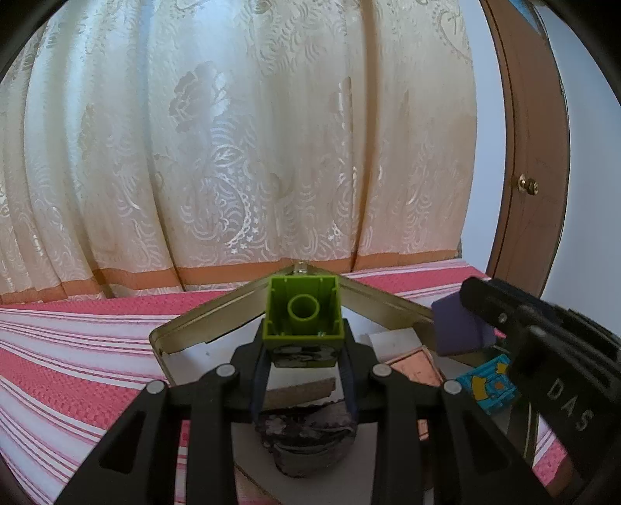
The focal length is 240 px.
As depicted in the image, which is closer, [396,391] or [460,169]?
[396,391]

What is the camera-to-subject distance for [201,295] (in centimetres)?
31.1

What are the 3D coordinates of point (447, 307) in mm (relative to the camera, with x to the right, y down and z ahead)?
(90, 26, 128)

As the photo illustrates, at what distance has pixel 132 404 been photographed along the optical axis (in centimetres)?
5.4

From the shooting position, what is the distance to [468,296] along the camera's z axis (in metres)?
0.108

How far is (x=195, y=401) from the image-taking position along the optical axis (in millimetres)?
62

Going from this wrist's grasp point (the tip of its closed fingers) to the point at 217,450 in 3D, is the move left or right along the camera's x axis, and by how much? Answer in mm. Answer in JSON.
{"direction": "left", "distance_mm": 22}

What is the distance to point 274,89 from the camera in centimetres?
25.0

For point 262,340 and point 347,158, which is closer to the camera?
point 262,340

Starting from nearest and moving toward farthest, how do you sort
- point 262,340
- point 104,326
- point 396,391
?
point 396,391 < point 262,340 < point 104,326

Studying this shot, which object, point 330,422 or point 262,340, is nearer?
point 262,340

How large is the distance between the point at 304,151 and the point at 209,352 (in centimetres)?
26.3

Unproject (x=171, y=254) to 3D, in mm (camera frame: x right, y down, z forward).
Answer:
(-191, -16, 304)

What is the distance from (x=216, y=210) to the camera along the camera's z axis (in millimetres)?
281

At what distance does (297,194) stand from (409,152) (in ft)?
0.586

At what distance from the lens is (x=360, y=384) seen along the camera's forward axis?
0.075 meters

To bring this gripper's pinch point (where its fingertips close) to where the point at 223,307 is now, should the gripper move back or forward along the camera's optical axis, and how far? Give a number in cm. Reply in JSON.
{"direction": "forward", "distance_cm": 9.5}

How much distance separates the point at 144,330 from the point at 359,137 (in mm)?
371

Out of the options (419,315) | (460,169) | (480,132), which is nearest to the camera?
(419,315)

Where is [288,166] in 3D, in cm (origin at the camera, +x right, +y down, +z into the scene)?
(-2.1, -13.3, 29.8)

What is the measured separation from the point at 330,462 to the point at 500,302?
127mm

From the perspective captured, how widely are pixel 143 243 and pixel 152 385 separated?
0.273m

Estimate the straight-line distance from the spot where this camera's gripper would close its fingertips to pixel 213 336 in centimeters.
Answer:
13.7

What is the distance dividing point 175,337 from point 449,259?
494mm

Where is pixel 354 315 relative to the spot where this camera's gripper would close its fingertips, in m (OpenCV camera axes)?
(0.057, 0.021, 0.129)

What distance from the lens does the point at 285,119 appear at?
267 millimetres

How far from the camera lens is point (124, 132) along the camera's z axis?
19.1 centimetres
